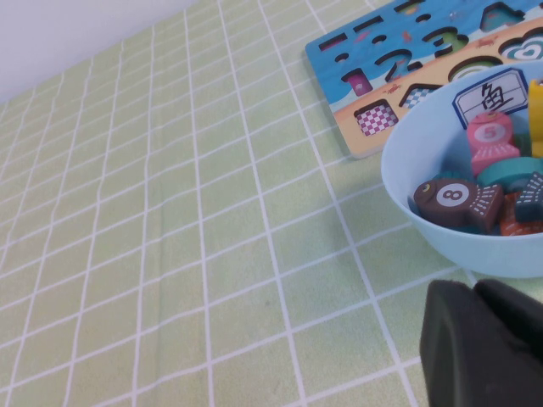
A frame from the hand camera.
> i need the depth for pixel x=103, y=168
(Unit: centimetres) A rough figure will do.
roughly 61 cm
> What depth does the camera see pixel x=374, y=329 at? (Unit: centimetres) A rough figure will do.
roughly 31 cm
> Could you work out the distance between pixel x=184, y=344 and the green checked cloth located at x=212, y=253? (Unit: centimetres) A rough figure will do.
roughly 8 cm
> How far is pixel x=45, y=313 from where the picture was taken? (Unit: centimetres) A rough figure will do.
roughly 46 cm
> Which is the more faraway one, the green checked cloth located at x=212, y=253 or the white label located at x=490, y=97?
the green checked cloth
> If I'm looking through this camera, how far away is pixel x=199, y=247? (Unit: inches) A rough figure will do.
roughly 17 in
